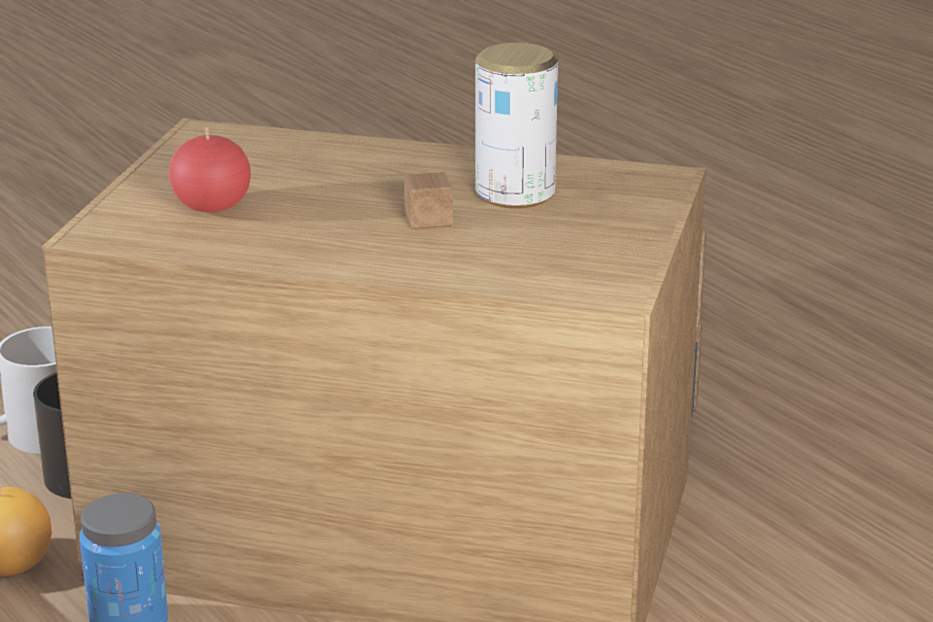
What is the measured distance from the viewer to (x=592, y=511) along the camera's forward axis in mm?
1432

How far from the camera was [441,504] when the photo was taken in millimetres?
1465

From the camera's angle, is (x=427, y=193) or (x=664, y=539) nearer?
(x=427, y=193)

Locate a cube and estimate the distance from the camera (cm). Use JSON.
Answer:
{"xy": [429, 200], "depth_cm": 147.6}

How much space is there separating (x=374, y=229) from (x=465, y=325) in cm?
14.3

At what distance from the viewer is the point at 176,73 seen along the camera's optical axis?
2.74 meters

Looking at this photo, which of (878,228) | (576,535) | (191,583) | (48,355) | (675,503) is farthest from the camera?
(878,228)

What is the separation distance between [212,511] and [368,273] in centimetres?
26.1

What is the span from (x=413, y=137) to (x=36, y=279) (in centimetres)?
60.5

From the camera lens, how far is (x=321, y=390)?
1447 millimetres

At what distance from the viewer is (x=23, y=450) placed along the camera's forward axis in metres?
1.79

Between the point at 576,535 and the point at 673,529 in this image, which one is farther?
the point at 673,529

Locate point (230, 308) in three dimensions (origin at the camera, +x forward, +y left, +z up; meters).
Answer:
(1.434, 0.181, 0.002)

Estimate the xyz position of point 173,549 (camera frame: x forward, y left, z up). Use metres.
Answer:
(1.555, 0.245, -0.199)

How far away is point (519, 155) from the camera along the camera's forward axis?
1.50 m

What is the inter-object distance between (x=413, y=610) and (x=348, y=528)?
0.09m

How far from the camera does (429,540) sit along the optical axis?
1484 mm

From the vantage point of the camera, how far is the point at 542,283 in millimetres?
1398
